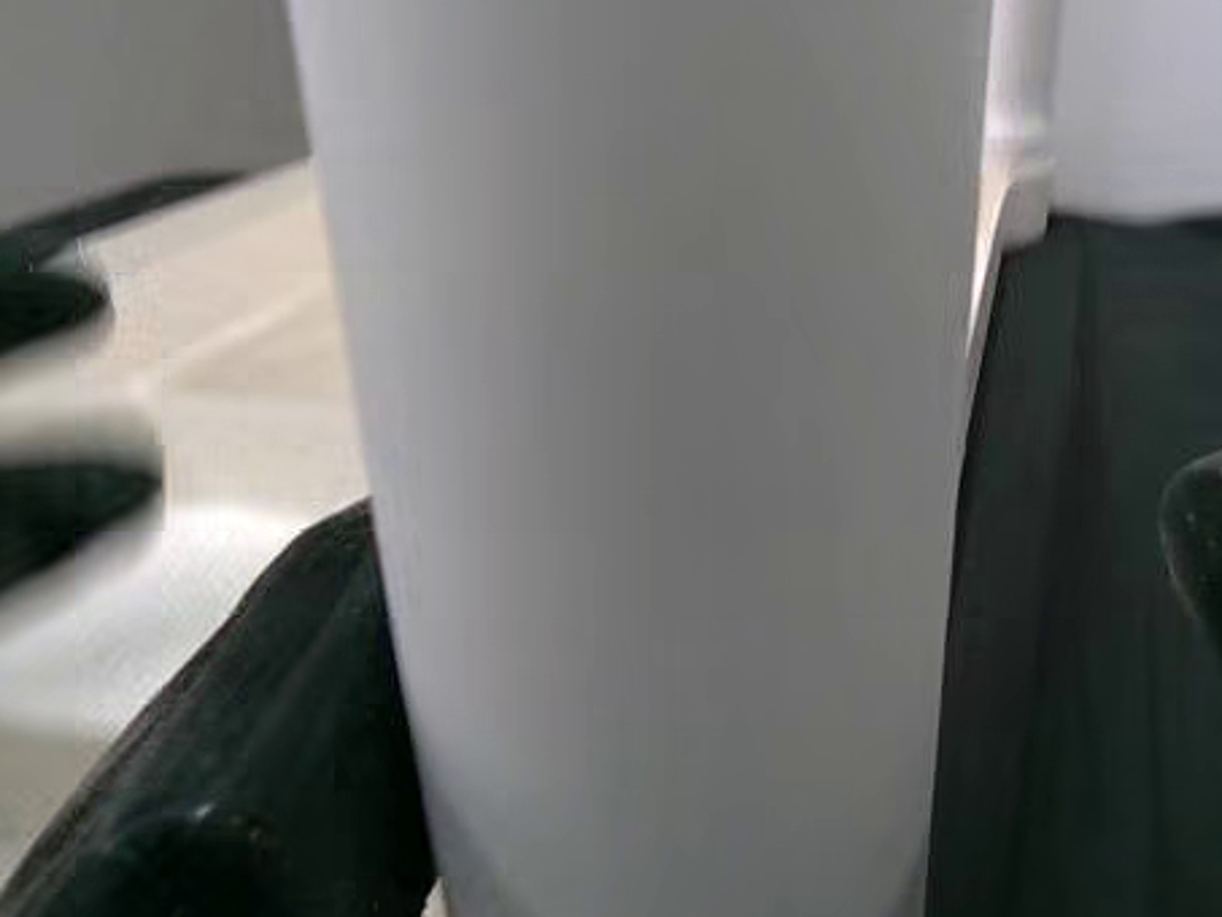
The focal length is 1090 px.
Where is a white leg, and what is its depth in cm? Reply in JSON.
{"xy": [667, 764], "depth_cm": 6.1}
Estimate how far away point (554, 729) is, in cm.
6.0
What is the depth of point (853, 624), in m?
0.062
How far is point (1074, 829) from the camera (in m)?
0.182
